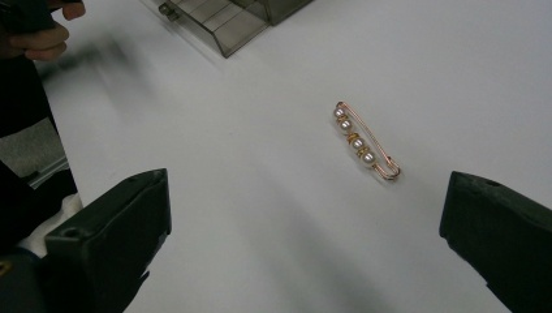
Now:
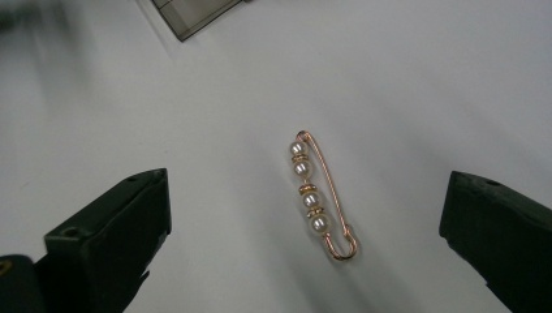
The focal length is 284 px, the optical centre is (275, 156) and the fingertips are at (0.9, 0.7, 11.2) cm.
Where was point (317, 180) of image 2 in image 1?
[359, 132]
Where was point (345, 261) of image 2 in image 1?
[392, 181]
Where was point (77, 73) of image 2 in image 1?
[142, 89]
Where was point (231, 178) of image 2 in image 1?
[289, 141]
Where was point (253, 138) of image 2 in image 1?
[301, 113]
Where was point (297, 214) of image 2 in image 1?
[348, 156]
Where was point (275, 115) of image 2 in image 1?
[316, 95]
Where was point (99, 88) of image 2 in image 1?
[163, 97]
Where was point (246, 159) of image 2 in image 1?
[299, 127]
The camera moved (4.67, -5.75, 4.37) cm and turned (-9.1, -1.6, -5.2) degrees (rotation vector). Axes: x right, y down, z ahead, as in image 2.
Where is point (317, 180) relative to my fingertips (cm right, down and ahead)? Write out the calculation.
Same point in image 1: (359, 132)
Lens distortion: small
Corrected for the turn = (359, 132) rotated by (9.1, 1.6, 5.2) degrees = (374, 94)
Parallax in y = 94 - 180 = -86 px
Pixels from centre = 94 - 156 = -62 px
Depth = (focal length * move down - pixels from centre * move ahead) / parallax = (284 * (-5.75) - (-62) * 4.37) / (-86) = (-1633 - (-270.94)) / (-86) = -1362.06 / (-86) = 15.8 cm
Right of the camera = (x - centre x) * depth / focal length = (317 - 275) * 15.8 / 284 = 2.3 cm
Down from the camera = (y - centre y) * depth / focal length = (180 - 156) * 15.8 / 284 = 1.3 cm
From the fingertips = (right, down, depth) - fingertips = (2.3, 1.3, 15.8) - (0.9, 0.7, 11.2) = (1.4, 0.6, 4.6) cm
Between the fingers? no
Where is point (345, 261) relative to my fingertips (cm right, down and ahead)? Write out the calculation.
Same point in image 1: (392, 181)
Lens distortion: small
Corrected for the turn = (392, 181) rotated by (9.1, 1.6, 5.2) degrees = (400, 147)
Parallax in y = 147 - 261 = -114 px
Pixels from centre = 147 - 156 = -9 px
Depth = (focal length * move down - pixels from centre * move ahead) / parallax = (284 * (-5.75) - (-9) * 4.37) / (-114) = (-1633 - (-39.33)) / (-114) = -1593.67 / (-114) = 14.0 cm
Right of the camera = (x - centre x) * depth / focal length = (345 - 275) * 14.0 / 284 = 3.5 cm
Down from the camera = (y - centre y) * depth / focal length = (261 - 156) * 14.0 / 284 = 5.2 cm
From the fingertips = (right, down, depth) - fingertips = (3.5, 5.2, 14.0) - (0.9, 0.7, 11.2) = (2.6, 4.5, 2.8) cm
Between the fingers? no
